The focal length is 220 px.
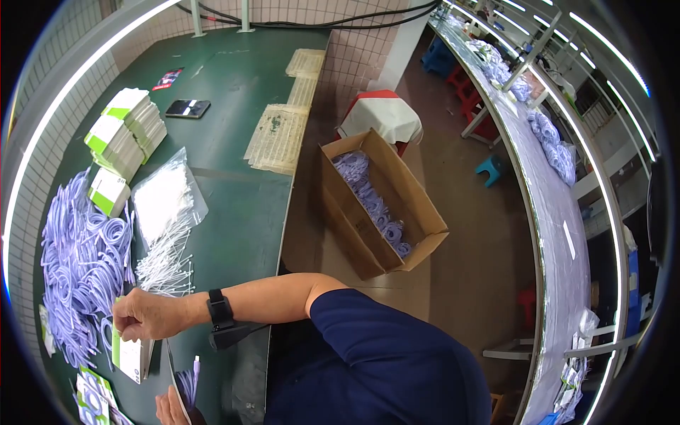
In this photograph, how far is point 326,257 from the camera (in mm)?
1228

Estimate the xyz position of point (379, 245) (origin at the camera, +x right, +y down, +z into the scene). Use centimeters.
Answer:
(17.5, 13.8, 81.3)

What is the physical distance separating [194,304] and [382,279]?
45.28 inches

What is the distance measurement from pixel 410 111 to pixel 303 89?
2.453 ft

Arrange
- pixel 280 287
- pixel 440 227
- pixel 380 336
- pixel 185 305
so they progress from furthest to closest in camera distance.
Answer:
1. pixel 440 227
2. pixel 280 287
3. pixel 185 305
4. pixel 380 336

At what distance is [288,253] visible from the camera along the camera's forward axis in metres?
1.353

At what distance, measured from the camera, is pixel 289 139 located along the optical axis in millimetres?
533

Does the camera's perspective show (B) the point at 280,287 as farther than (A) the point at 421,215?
No

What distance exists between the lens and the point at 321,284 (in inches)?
14.08

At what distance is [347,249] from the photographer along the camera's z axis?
1.095 metres

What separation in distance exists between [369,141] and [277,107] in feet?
2.018

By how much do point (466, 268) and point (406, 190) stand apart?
36.15 inches

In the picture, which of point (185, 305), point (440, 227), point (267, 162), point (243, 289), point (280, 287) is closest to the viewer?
point (185, 305)

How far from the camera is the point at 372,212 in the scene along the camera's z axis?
1150mm

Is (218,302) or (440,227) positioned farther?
(440,227)

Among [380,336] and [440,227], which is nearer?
[380,336]

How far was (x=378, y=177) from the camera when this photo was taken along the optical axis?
1.150m

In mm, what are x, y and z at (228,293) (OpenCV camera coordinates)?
(-162, 129, 291)

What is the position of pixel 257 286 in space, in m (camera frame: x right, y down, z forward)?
(-0.121, 0.123, 0.317)

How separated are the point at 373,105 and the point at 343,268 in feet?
3.058

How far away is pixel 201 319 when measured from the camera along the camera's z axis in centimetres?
24.4

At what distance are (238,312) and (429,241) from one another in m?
0.832

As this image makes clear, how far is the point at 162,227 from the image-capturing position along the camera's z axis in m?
0.379
